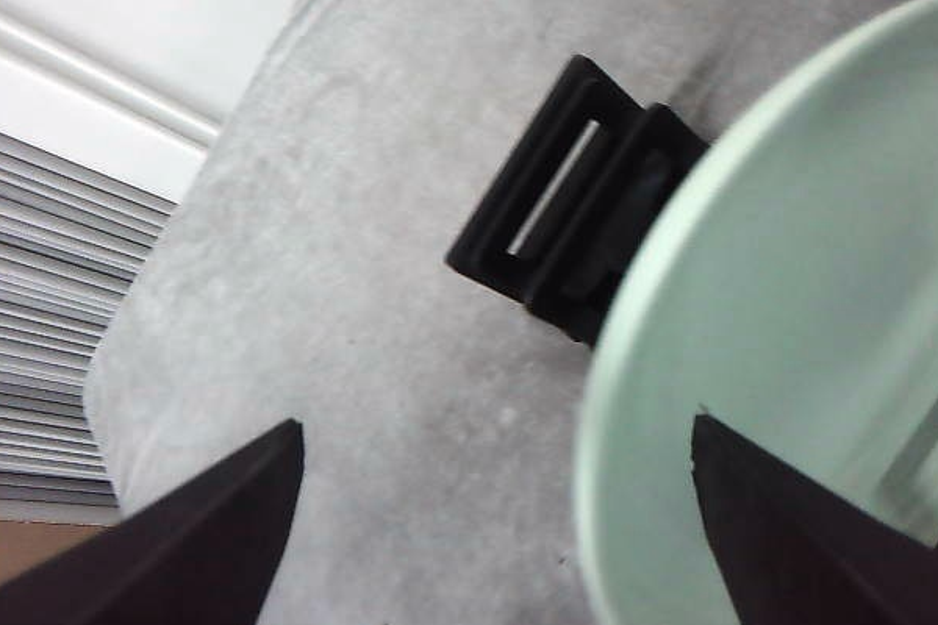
Could you work out how far sideways the hand needs to shift to line up with the green plate at (813, 321)? Roughly is fine. Answer: 8 cm to the right
how far till the fingertips are even with the green plate at (813, 321)
Roughly is fine. Answer: ~5 cm
